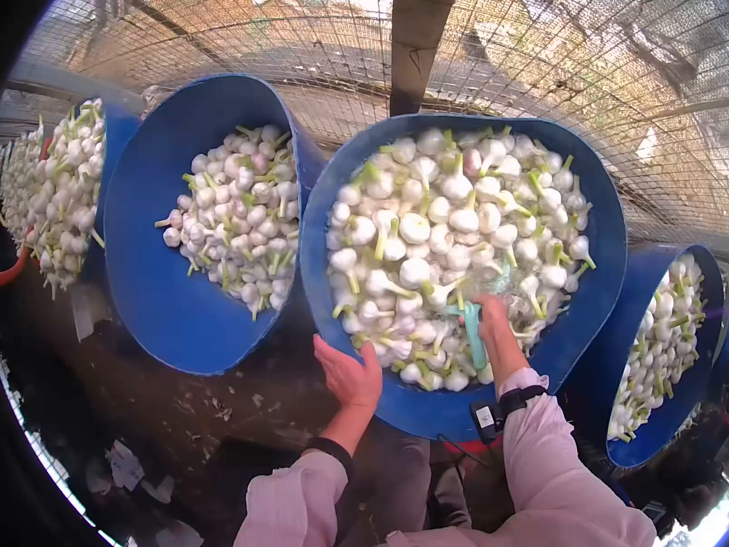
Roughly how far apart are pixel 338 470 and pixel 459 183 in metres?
0.47

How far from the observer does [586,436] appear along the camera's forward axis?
46.0cm

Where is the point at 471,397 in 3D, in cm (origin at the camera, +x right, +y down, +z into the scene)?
(23.0, 27.7, 54.2)

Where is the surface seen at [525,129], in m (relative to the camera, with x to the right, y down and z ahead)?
(0.285, -0.259, 0.394)

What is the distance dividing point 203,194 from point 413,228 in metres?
0.54

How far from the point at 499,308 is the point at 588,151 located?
34.7cm

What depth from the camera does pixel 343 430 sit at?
1.110 feet

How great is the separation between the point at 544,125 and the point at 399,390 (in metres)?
0.60

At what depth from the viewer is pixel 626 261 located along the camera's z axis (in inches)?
13.71

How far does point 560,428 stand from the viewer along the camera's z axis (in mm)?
243

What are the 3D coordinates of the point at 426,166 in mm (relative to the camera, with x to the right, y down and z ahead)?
(105, -183, 448)

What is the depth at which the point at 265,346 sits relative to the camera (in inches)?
38.35

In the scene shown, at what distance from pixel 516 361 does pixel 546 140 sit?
400 mm

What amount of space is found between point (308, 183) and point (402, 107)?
204 millimetres

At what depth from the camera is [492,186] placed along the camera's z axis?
1.464ft

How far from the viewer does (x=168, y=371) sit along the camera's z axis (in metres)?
1.06

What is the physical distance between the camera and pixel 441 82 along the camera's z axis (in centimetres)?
32.9

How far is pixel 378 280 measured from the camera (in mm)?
507
